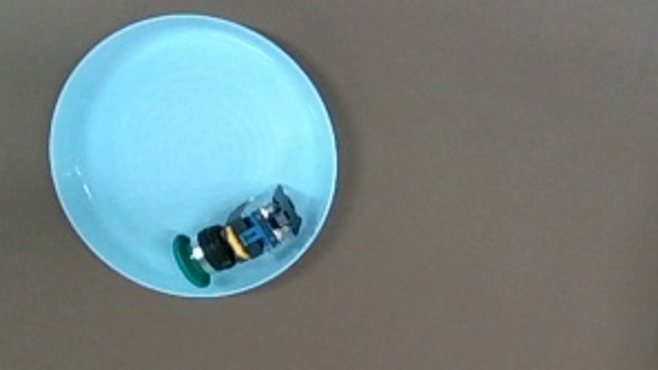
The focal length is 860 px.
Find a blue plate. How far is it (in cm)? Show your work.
Pixel: (187, 111)
Edge pixels: (52, 156), (335, 156)
Apparent span = 335 - 52 = 283 px
True span ≈ 18.3 cm
Distance = focal length · true span / apparent span = 860 · 18.3 / 283 = 55.6 cm
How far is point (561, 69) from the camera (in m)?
0.548
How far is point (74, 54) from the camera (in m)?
0.553
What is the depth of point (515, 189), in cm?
56.7
